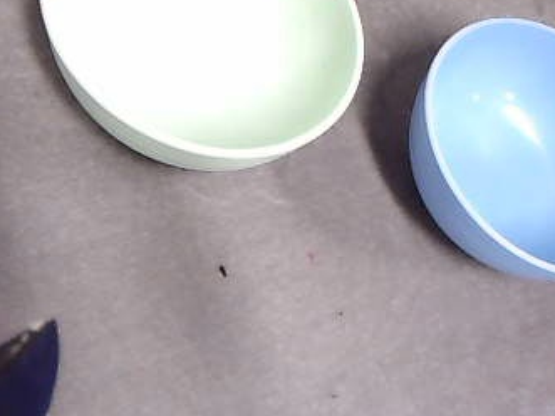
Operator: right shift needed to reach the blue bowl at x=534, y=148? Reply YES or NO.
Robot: YES
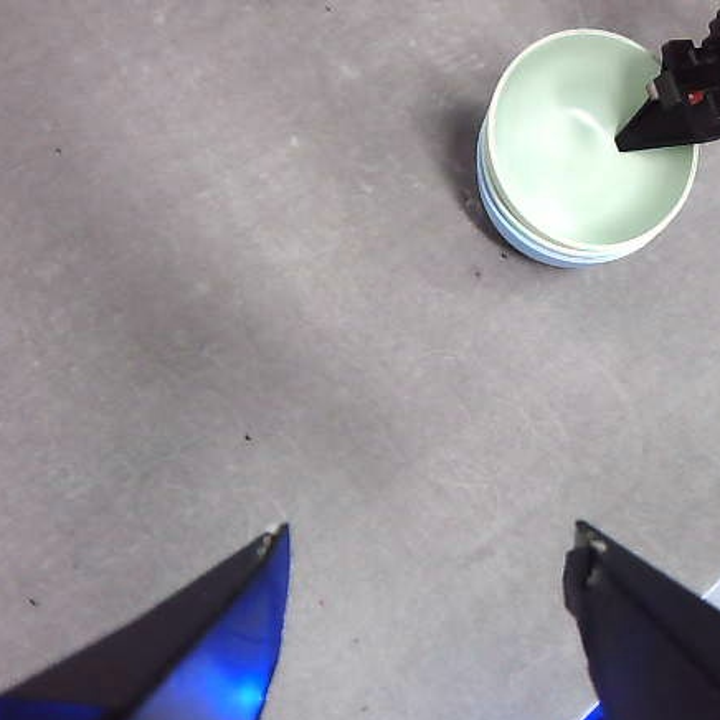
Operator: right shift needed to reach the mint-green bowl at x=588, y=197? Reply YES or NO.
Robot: YES
